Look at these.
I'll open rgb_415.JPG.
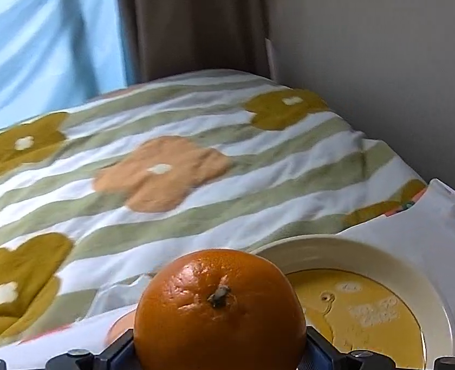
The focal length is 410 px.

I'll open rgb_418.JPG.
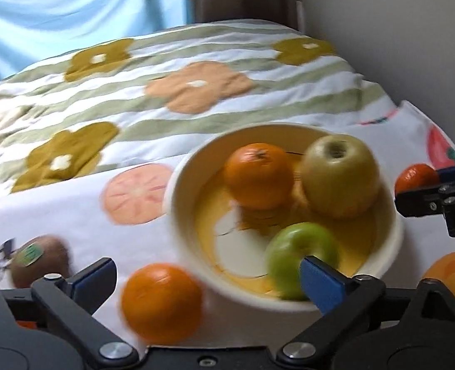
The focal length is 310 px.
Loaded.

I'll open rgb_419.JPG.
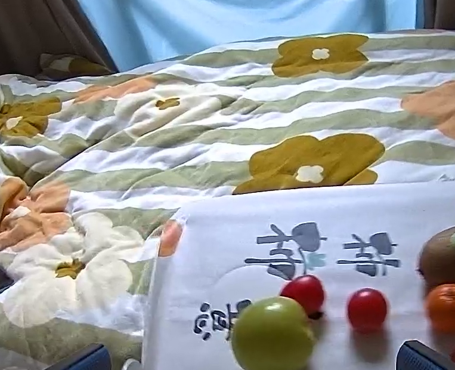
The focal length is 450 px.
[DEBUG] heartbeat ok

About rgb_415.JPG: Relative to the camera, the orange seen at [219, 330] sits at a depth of 10.7 centimetres.
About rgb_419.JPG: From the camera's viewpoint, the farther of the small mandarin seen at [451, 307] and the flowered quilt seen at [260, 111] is the flowered quilt.
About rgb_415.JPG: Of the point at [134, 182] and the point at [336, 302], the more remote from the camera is the point at [134, 182].
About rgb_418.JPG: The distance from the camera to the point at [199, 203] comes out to 28.0 centimetres.
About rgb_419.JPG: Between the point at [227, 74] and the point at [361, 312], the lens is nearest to the point at [361, 312].
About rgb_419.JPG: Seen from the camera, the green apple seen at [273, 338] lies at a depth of 26.3 centimetres.
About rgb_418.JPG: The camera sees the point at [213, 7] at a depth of 125.0 centimetres.
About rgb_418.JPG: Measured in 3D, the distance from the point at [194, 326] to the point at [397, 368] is 16.0 centimetres.
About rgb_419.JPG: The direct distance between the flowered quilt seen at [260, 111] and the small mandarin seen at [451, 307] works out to 80.2 centimetres.
